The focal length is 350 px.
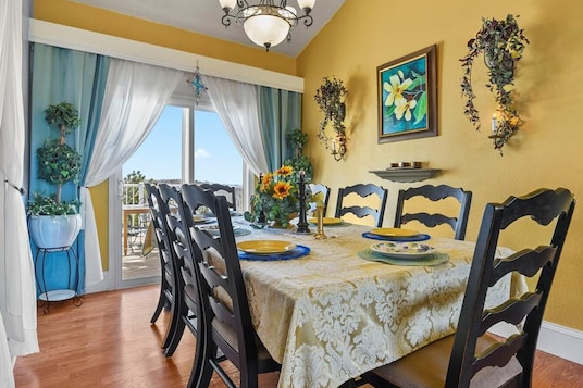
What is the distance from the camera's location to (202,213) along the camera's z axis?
3113mm

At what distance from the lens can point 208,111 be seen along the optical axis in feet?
13.4

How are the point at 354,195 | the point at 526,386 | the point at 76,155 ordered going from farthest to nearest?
the point at 354,195
the point at 76,155
the point at 526,386

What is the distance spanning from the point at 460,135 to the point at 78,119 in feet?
10.6

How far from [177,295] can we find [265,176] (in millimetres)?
917

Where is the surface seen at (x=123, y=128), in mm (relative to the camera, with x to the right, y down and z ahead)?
(-1627, -635, 3480)

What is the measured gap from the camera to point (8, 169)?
5.99 feet

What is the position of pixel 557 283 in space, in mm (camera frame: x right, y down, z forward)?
(1689, 566, 2206)

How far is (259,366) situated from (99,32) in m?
3.53

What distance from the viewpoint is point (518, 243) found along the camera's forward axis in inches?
94.8

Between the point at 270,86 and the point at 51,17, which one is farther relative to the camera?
the point at 270,86

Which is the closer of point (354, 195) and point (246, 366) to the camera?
point (246, 366)

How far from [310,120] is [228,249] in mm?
3532

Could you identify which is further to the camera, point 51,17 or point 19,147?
point 51,17

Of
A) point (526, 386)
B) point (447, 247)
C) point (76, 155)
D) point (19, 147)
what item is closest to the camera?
point (526, 386)

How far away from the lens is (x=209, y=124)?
4.13 metres

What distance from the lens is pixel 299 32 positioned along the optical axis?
425cm

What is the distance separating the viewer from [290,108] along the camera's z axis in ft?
14.9

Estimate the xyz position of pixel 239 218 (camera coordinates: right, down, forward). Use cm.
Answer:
(-38, 18, 263)

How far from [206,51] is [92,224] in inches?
86.3

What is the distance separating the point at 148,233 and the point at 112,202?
0.48 m

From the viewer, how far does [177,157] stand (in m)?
3.92

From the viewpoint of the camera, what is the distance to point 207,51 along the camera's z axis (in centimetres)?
402
